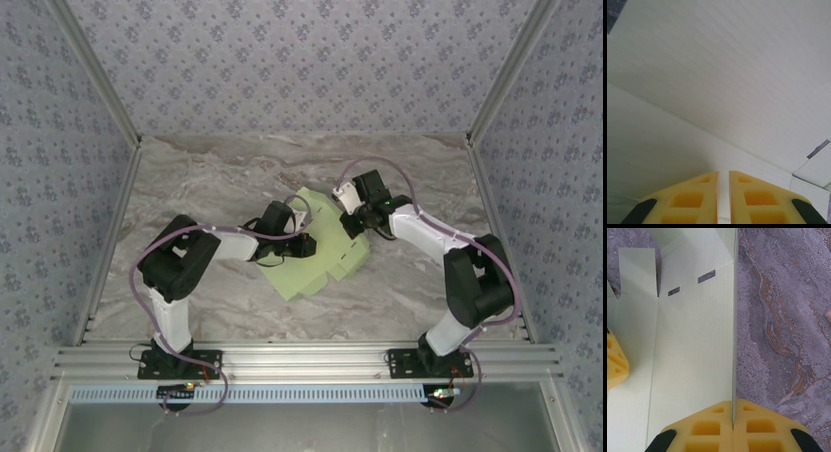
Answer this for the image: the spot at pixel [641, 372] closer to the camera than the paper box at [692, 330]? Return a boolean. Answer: False
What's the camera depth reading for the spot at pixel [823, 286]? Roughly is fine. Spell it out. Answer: Seven inches
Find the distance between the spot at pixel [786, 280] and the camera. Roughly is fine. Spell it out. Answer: Seven inches
